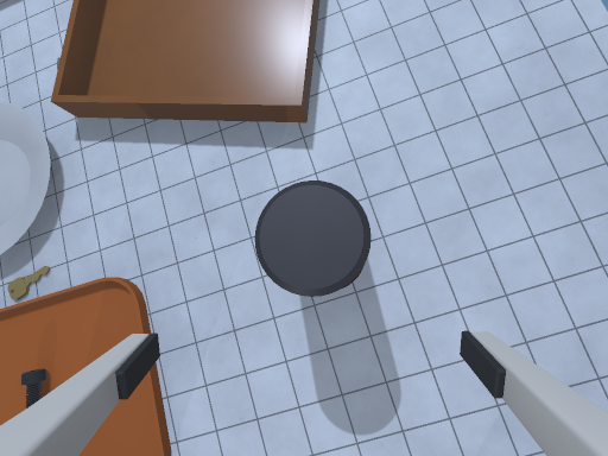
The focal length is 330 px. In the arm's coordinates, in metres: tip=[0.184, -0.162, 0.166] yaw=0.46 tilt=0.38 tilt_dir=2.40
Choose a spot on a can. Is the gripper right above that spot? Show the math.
Can: pixel (312, 238)
Spot straight below the gripper: (342, 300)
Offset right in the image: about -0.009 m
Offset up in the image: about 0.040 m
Image right, in the arm's axes = (cos(yaw), sin(yaw)) = (cos(0.46), sin(0.46)) = (0.896, 0.444)
Image up, in the arm's axes = (-sin(yaw), cos(yaw)) = (-0.444, 0.896)
Move = offset right * image right + offset up * image up = -0.009 * (0.896, 0.444) + 0.040 * (-0.444, 0.896) = (-0.026, 0.032) m
Target = tip + move = (0.184, -0.162) + (-0.026, 0.032) = (0.158, -0.130) m
Length of the move = sqrt((-0.026)^2 + 0.032^2) = 0.041 m
Lined up (within 0.02 m)? 0.041 >= 0.02, so no
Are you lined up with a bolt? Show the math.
Bolt: pixel (33, 385)
Spot straight below the gripper: (342, 300)
Offset right in the image: about -0.287 m
Offset up in the image: about -0.077 m
Image right, in the arm's axes = (cos(yaw), sin(yaw)) = (cos(0.46), sin(0.46)) = (0.896, 0.444)
Image up, in the arm's axes = (-sin(yaw), cos(yaw)) = (-0.444, 0.896)
Move = offset right * image right + offset up * image up = -0.287 * (0.896, 0.444) + (-0.077) * (-0.444, 0.896) = (-0.223, -0.196) m
Target = tip + move = (0.184, -0.162) + (-0.223, -0.196) = (-0.039, -0.358) m
Length of the move = sqrt((-0.223)^2 + (-0.196)^2) = 0.297 m
Lined up (within 0.02 m)? 0.297 >= 0.02, so no
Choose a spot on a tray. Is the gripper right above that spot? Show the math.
Tray: pixel (71, 344)
Spot straight below the gripper: (342, 300)
Offset right in the image: about -0.263 m
Offset up in the image: about -0.043 m
Image right, in the arm's axes = (cos(yaw), sin(yaw)) = (cos(0.46), sin(0.46)) = (0.896, 0.444)
Image up, in the arm's axes = (-sin(yaw), cos(yaw)) = (-0.444, 0.896)
Move = offset right * image right + offset up * image up = -0.263 * (0.896, 0.444) + (-0.043) * (-0.444, 0.896) = (-0.217, -0.155) m
Target = tip + move = (0.184, -0.162) + (-0.217, -0.155) = (-0.033, -0.317) m
Length of the move = sqrt((-0.217)^2 + (-0.155)^2) = 0.267 m
Lined up (within 0.02 m)? 0.267 >= 0.02, so no
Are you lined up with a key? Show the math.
Key: pixel (23, 284)
Spot straight below the gripper: (342, 300)
Offset right in the image: about -0.326 m
Offset up in the image: about 0.016 m
Image right, in the arm's axes = (cos(yaw), sin(yaw)) = (cos(0.46), sin(0.46)) = (0.896, 0.444)
Image up, in the arm's axes = (-sin(yaw), cos(yaw)) = (-0.444, 0.896)
Move = offset right * image right + offset up * image up = -0.326 * (0.896, 0.444) + 0.016 * (-0.444, 0.896) = (-0.299, -0.130) m
Target = tip + move = (0.184, -0.162) + (-0.299, -0.130) = (-0.115, -0.292) m
Length of the move = sqrt((-0.299)^2 + (-0.130)^2) = 0.326 m
Lined up (within 0.02 m)? 0.326 >= 0.02, so no
